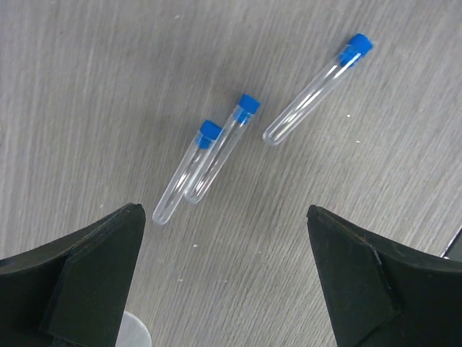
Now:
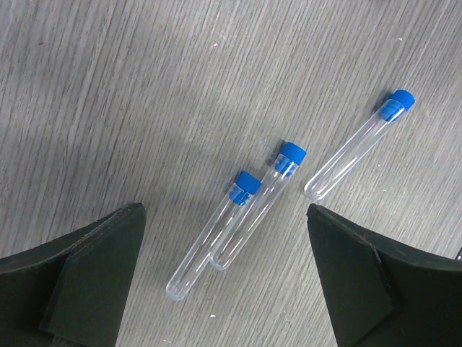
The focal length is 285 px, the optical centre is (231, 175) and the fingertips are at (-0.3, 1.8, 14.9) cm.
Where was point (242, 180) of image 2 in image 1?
[206, 128]
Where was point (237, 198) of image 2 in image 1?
[203, 144]
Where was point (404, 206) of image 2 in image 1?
[385, 160]
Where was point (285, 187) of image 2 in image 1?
[244, 133]
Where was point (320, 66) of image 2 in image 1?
[273, 22]
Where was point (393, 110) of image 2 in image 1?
[350, 57]
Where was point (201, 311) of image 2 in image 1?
[185, 240]
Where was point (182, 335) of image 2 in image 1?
[172, 258]
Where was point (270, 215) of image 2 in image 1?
[233, 156]
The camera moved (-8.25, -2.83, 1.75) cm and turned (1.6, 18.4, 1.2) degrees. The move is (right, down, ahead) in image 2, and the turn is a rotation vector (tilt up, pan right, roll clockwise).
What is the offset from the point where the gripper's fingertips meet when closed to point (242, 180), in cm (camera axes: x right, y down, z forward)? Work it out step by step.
Same point in image 1: (206, 128)
Lens distortion: small
With the camera's turn undone = (206, 128) rotated by (-1.6, -18.4, -1.2) degrees = (107, 134)
Shift in x = 107 - 242 = -135 px
Pixels from centre = 107 - 231 = -124 px
Depth = (focal length × move right - pixels from centre × move ahead) / shift = (285 × (-8.25) - (-124) × 1.75) / (-135) = (-2351.25 - (-217)) / (-135) = -2134.25 / (-135) = 15.8 cm
Right of the camera = (x - centre x) × depth / focal length = (242 - 231) × 15.8 / 285 = 0.6 cm
Down from the camera = (y - centre y) × depth / focal length = (180 - 175) × 15.8 / 285 = 0.3 cm
Offset = (right, down, depth) - fingertips = (0.6, 0.3, 15.8) - (-0.3, 1.8, 14.9) = (0.9, -1.5, 0.9) cm
If I closed now, would that point be between the fingertips? no
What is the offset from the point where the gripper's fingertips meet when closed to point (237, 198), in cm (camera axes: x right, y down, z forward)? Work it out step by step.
Same point in image 1: (203, 144)
Lens distortion: small
With the camera's turn undone = (203, 144) rotated by (-1.6, -18.4, -1.2) degrees = (104, 151)
Shift in x = 104 - 237 = -133 px
Pixels from centre = 104 - 231 = -127 px
Depth = (focal length × move right - pixels from centre × move ahead) / shift = (285 × (-8.25) - (-127) × 1.75) / (-133) = (-2351.25 - (-222.25)) / (-133) = -2129 / (-133) = 16.0 cm
Right of the camera = (x - centre x) × depth / focal length = (237 - 231) × 16.0 / 285 = 0.3 cm
Down from the camera = (y - centre y) × depth / focal length = (198 - 175) × 16.0 / 285 = 1.3 cm
Offset = (right, down, depth) - fingertips = (0.3, 1.3, 16.0) - (-0.3, 1.8, 14.9) = (0.6, -0.5, 1.1) cm
If I closed now, would that point be between the fingertips? maybe
